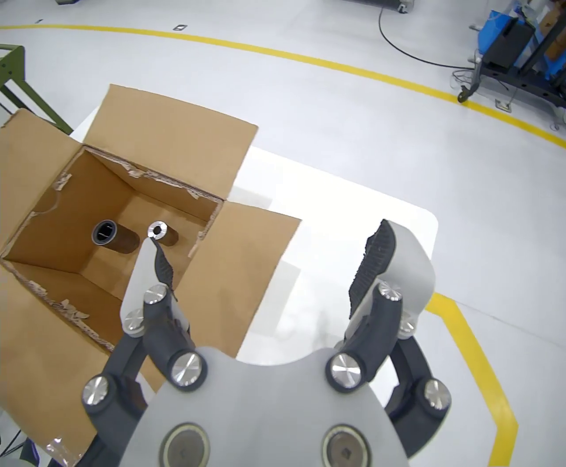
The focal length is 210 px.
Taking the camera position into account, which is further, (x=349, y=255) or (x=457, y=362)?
(x=457, y=362)

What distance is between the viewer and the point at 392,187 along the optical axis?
1.137 meters

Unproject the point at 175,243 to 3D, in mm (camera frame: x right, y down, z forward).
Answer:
(-208, 40, 439)

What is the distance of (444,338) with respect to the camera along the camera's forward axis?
0.831 m

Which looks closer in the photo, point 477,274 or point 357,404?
point 357,404

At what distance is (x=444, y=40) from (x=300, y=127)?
166.3 centimetres

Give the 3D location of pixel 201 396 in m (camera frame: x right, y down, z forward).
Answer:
(-0.019, 0.044, 0.052)

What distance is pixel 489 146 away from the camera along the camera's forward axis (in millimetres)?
1206

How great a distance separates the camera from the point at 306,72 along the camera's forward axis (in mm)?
1528

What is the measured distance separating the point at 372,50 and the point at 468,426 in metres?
2.362

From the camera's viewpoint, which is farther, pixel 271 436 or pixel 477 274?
pixel 477 274

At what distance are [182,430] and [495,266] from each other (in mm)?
1411

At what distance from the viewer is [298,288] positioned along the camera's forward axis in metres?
0.406

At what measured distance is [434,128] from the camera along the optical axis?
1.280m

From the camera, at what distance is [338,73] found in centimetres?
151.0

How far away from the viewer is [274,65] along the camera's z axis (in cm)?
157.5

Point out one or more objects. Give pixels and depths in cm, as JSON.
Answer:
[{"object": "box", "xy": [177, 132], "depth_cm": 32.2}, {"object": "smaller cylinder", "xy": [162, 233], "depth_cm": 39.9}, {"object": "dark cylinder", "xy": [112, 237], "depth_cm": 37.9}]

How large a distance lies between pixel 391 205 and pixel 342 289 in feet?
0.700
